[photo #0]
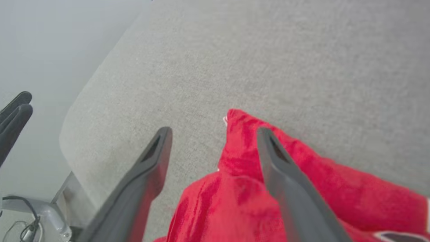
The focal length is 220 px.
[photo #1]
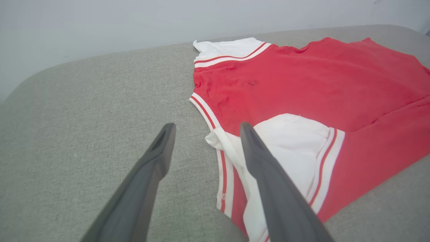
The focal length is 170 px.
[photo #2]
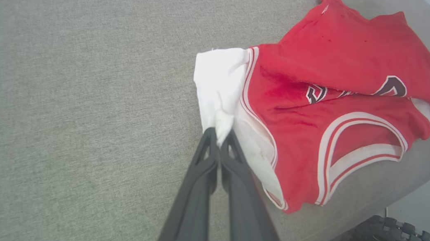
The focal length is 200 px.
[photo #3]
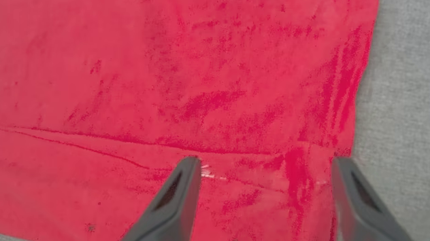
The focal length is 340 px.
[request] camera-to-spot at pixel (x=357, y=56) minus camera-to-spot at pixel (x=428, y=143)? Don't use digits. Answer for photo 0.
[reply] two inches
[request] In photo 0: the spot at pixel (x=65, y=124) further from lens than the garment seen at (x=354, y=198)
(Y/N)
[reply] Y
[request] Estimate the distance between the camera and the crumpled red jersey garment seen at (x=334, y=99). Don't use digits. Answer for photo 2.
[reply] ten inches
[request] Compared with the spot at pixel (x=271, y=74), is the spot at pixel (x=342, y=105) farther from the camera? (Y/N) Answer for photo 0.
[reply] N
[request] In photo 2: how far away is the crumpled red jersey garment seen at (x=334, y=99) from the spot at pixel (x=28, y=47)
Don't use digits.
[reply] fifteen inches
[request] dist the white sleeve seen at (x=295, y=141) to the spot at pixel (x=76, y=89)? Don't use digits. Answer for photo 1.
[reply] fourteen inches
